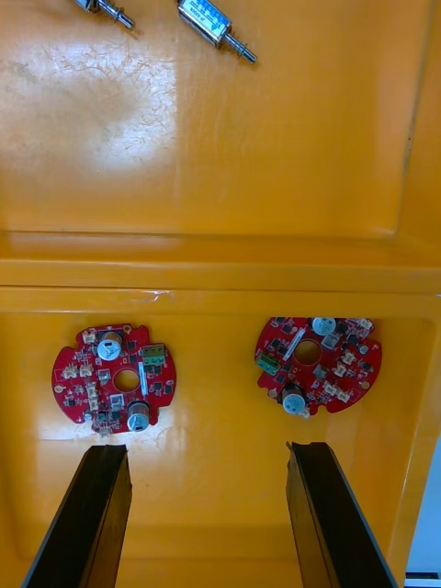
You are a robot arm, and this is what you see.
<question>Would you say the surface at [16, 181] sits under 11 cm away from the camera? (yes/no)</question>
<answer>No.</answer>
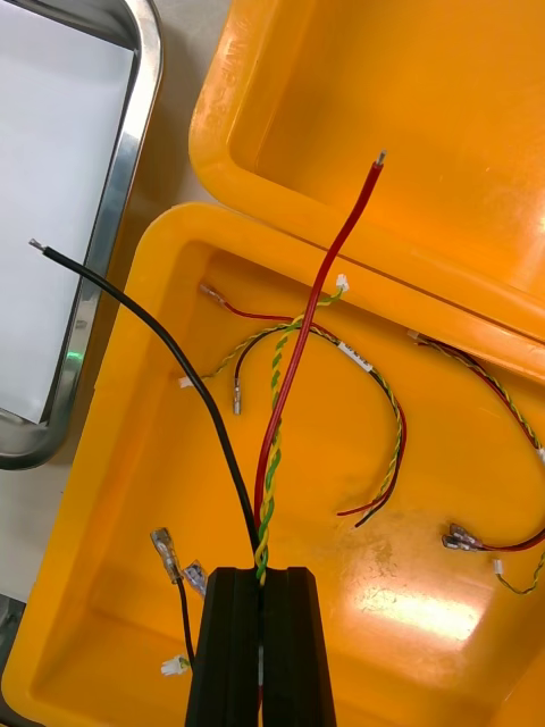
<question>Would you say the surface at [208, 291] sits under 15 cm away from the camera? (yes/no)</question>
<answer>No.</answer>
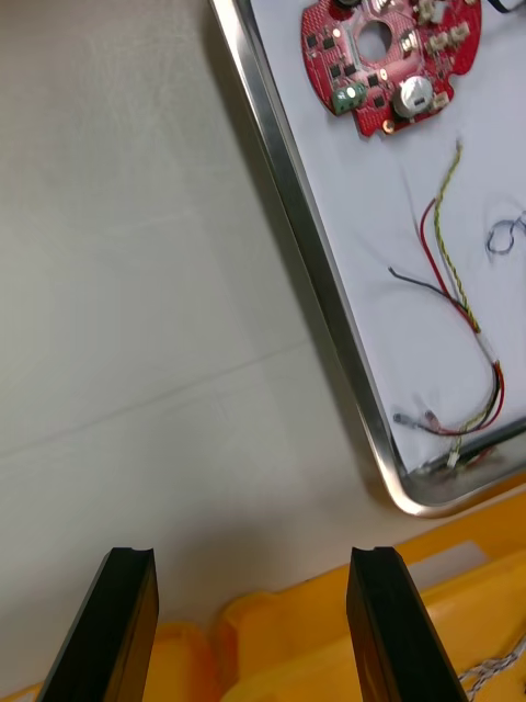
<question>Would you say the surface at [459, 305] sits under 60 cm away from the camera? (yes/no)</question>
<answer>Yes.</answer>
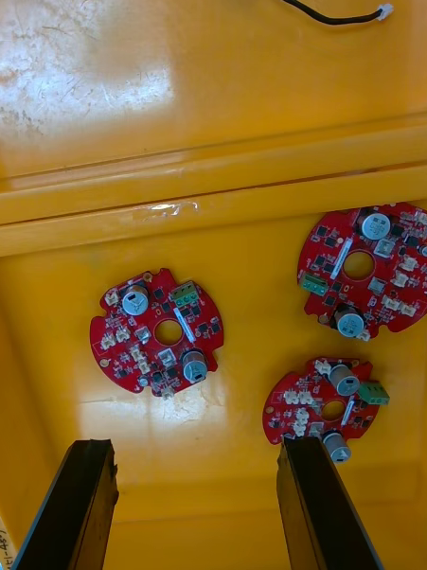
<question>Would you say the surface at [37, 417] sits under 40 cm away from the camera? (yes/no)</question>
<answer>Yes.</answer>
